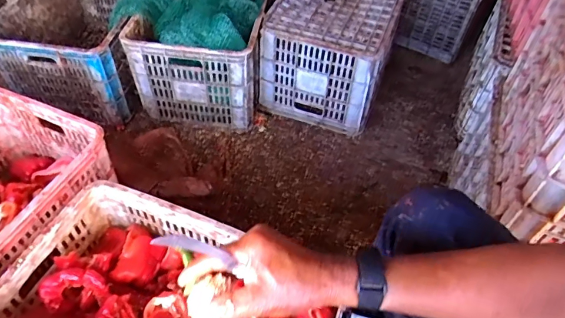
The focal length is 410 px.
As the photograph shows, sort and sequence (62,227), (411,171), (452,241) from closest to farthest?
(452,241)
(62,227)
(411,171)

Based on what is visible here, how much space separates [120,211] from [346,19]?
2.595 feet

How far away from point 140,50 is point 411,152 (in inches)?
31.64

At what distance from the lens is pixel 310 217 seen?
1.051 m

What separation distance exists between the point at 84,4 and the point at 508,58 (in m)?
1.446

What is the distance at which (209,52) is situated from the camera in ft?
3.396

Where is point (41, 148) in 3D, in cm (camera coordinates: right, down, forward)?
(-60.6, -2.8, 103.4)

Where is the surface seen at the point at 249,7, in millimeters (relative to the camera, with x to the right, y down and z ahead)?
(-90, -414, 1123)

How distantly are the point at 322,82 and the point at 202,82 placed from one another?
334mm

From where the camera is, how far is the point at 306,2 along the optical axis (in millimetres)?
1238

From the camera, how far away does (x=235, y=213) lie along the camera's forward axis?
1.032 metres

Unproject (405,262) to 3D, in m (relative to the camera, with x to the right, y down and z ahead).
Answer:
(0.115, 0.096, 0.390)

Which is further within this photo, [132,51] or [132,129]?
[132,129]

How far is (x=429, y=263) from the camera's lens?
1.277ft

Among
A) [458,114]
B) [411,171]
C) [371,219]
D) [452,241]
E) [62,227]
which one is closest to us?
[452,241]

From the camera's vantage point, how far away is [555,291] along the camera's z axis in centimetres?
37.0

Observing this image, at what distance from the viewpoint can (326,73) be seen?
1141 mm

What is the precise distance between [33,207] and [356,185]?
75.6 cm

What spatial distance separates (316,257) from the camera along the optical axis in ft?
1.304

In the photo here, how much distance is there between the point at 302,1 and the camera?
123.3cm

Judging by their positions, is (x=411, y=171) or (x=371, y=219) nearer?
(x=371, y=219)

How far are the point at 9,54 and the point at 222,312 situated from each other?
1.056 meters

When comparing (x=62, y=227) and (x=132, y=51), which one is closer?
(x=62, y=227)
